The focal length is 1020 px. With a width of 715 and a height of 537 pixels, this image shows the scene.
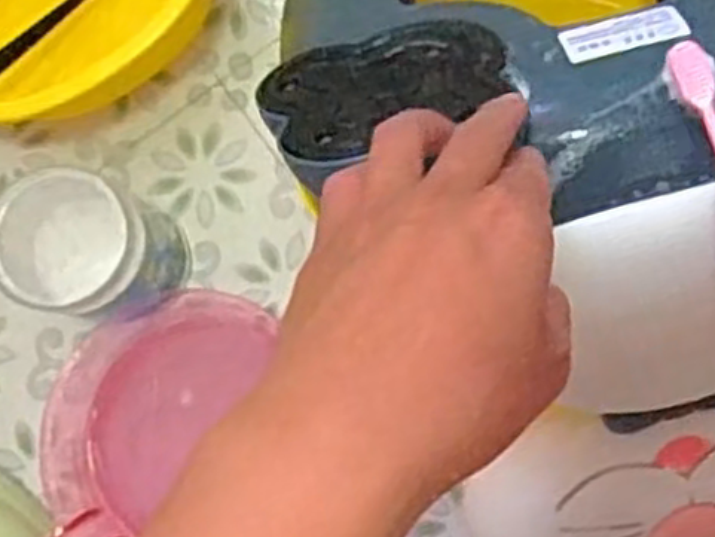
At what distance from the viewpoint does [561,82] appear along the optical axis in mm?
393

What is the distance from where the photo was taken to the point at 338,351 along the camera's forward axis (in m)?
0.25

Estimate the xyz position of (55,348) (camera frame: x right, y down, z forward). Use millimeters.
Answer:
(-198, 52, 742)

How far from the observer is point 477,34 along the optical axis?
0.42m

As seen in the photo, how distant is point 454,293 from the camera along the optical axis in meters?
0.26

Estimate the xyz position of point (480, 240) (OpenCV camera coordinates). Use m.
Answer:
(0.034, -0.008, 0.269)

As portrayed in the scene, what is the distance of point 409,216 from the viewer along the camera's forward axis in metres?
0.28

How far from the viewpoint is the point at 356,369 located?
0.25 metres

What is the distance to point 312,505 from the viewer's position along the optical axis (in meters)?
0.23

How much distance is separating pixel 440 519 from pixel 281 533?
0.48 meters

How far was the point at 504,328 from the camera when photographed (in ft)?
0.85

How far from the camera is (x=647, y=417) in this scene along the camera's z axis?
0.50 m

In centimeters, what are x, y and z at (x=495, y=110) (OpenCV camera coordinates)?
(4.9, -5.4, 34.1)

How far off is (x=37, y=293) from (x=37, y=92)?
16.2 centimetres
